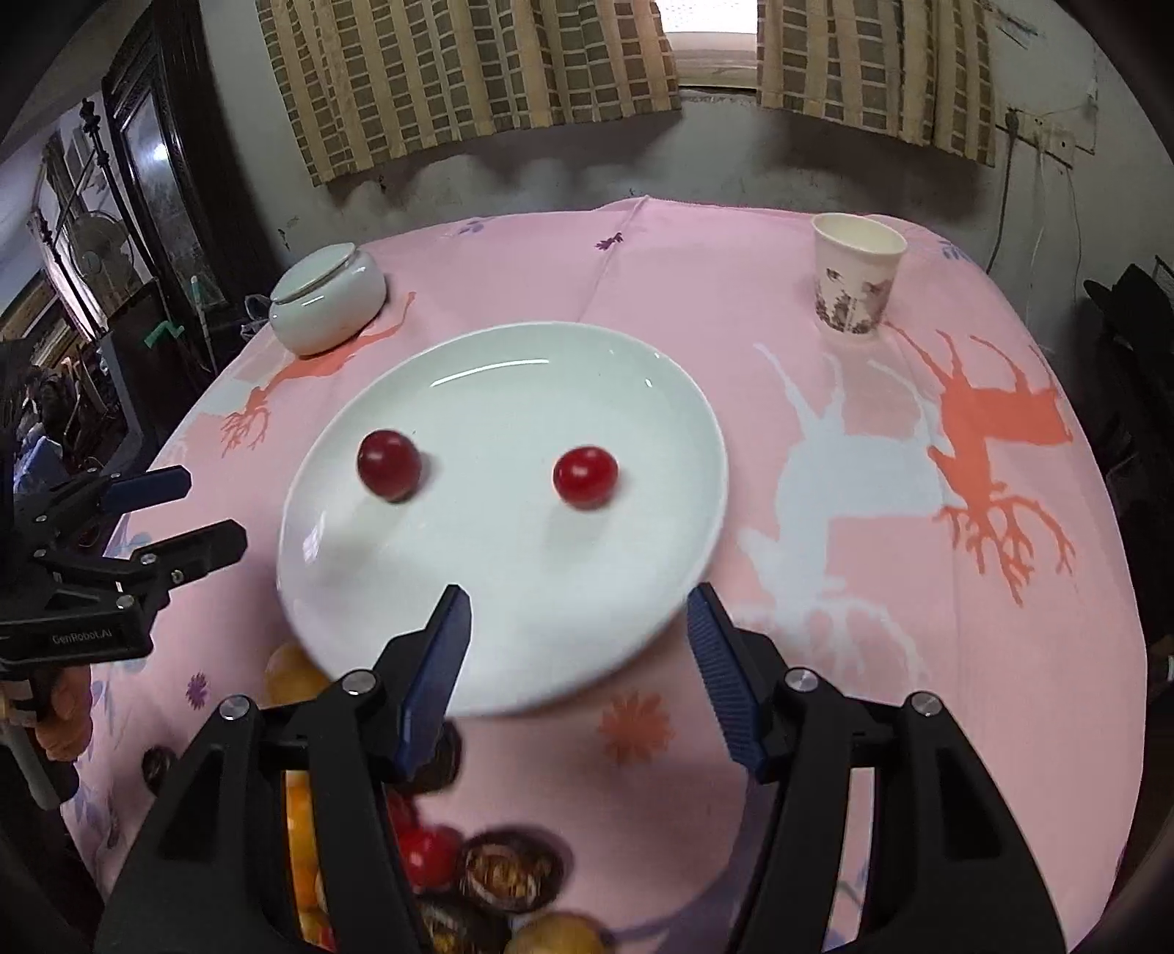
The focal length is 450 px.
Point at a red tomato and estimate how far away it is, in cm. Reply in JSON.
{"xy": [585, 472], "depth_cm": 21.9}
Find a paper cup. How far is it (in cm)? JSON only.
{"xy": [858, 253], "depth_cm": 22.2}
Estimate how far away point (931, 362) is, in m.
0.252
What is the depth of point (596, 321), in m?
0.337
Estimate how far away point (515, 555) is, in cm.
22.6
